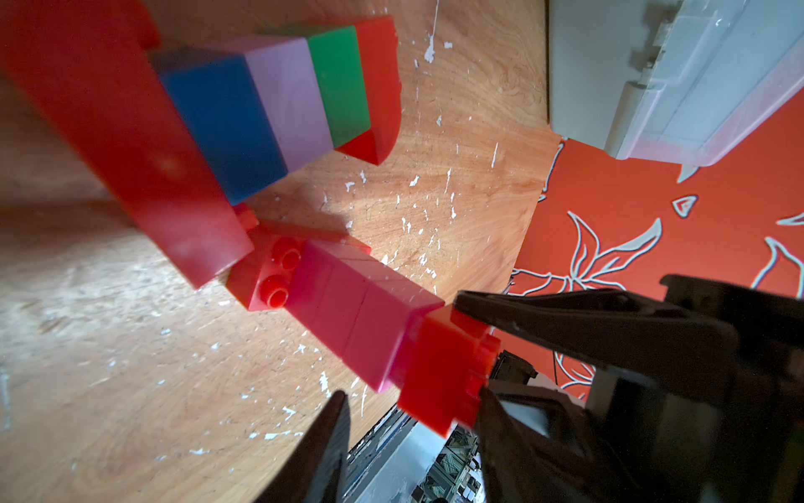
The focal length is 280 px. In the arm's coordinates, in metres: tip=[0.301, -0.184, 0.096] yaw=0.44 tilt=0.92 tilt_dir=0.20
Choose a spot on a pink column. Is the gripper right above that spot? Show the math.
Pink column: at (356, 313)
Going straight down, the gripper lands at: (406, 403)
Offset right in the picture ~ 0.006 m, ignoring height (the point only appears left of the landing spot because of the viewpoint)
Offset up in the picture ~ 0.017 m
Picture right, in the arm's axes = (cos(yaw), sin(yaw)) = (cos(0.44), sin(0.44)) = (0.905, 0.426)
Picture up, in the arm's axes = (-sin(yaw), cos(yaw)) = (-0.426, 0.905)
Move = offset right * picture right + offset up * picture up = 0.006 * (0.905, 0.426) + 0.017 * (-0.426, 0.905) = (-0.002, 0.018) m
Target = tip + move = (0.301, -0.184) + (-0.002, 0.018) = (0.299, -0.166) m
Distance to move = sqrt((-0.002)**2 + 0.018**2) = 0.018 m
Lined up (within 0.02 m)? 0.018 < 0.02, so yes
